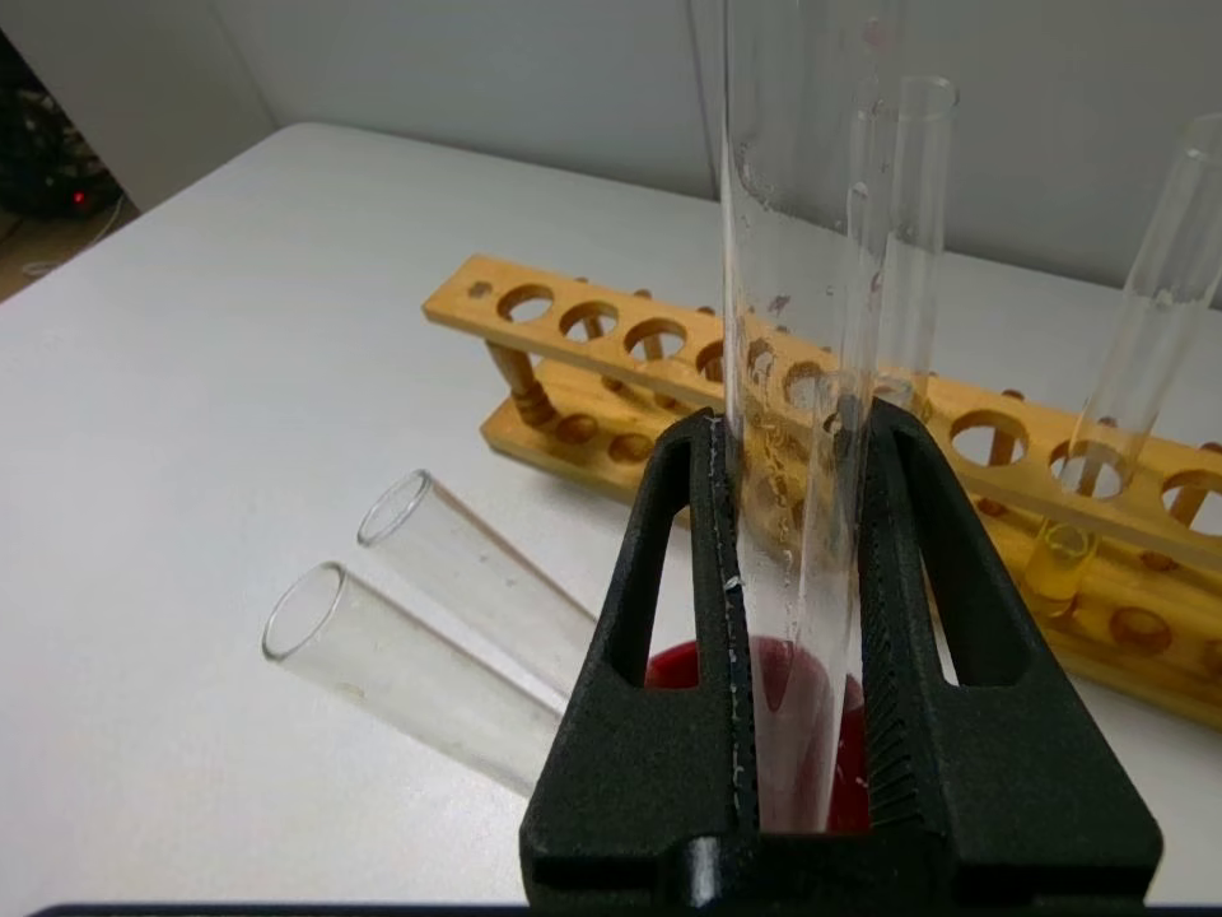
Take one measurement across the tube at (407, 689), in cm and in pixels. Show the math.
Real size: about 1.8 cm
Opposite edges: (389, 725), (438, 633)
Apparent size = sqrt((438 - 389)^2 + (725 - 633)^2) = 104 px
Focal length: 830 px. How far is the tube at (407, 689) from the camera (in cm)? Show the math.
Distance = focal length * real size / apparent size = 830 * 1.8 / 104 = 14.4 cm
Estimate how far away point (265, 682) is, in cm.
31.7
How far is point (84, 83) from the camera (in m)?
0.805
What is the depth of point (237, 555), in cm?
36.1
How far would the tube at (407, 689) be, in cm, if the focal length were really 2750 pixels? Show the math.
Distance = focal length * real size / apparent size = 2750 * 1.8 / 104 = 47.6 cm
